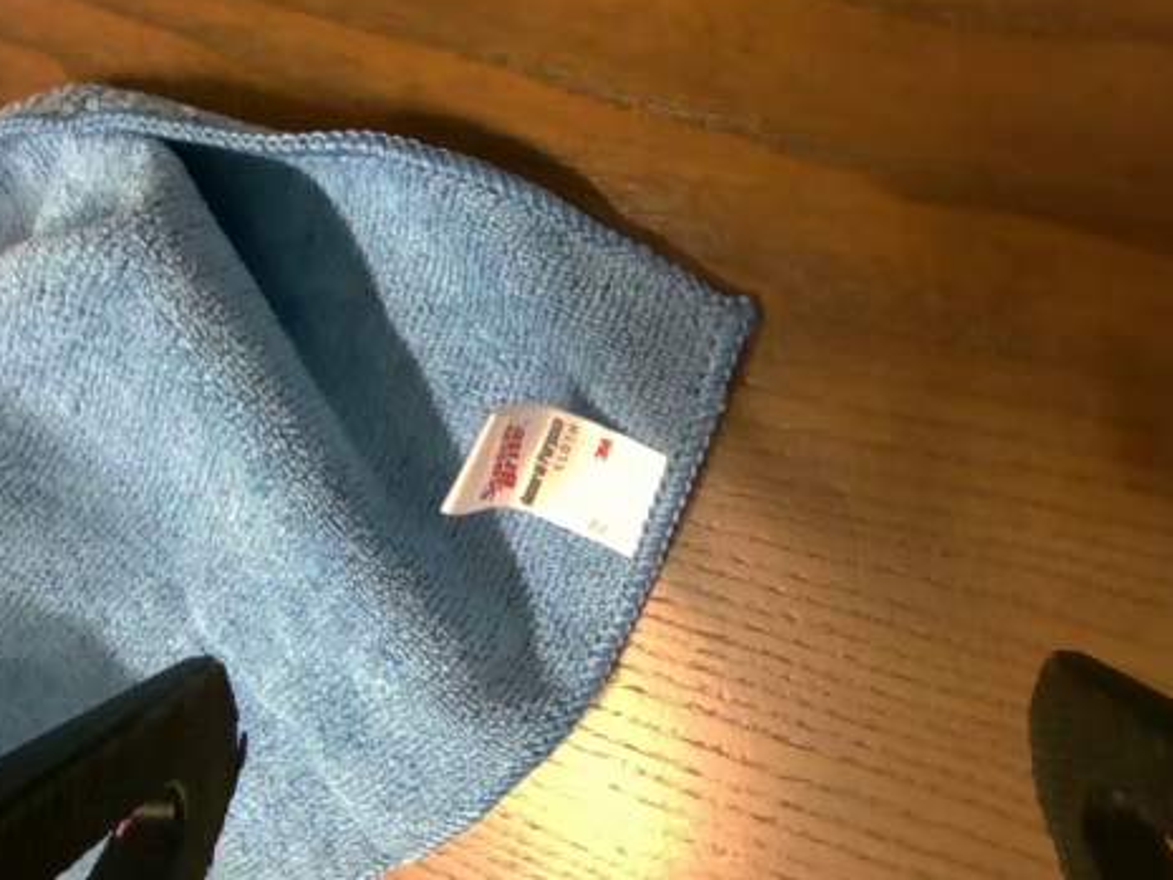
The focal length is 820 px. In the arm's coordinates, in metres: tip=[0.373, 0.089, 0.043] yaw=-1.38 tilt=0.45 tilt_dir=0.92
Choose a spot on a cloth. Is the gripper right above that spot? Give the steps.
Cloth: pixel (187, 324)
Going straight down, the gripper lands at: (713, 590)
Offset right in the image ≈ -0.089 m
Offset up in the image ≈ 0.047 m
Image right, in the arm's axes = (cos(yaw), sin(yaw)) = (cos(-1.38), sin(-1.38)) = (0.190, -0.982)
Image up, in the arm's axes = (-sin(yaw), cos(yaw)) = (0.982, 0.190)
Move = offset right · image right + offset up · image up = -0.089 · (0.190, -0.982) + 0.047 · (0.982, 0.190) = (0.029, 0.096) m
New position = tip + move = (0.373, 0.089) + (0.029, 0.096) = (0.402, 0.185) m
Length of the move = √(0.029² + 0.096²) = 0.100 m
Lined up (within 0.02 m)? 0.100 ≥ 0.02, so no
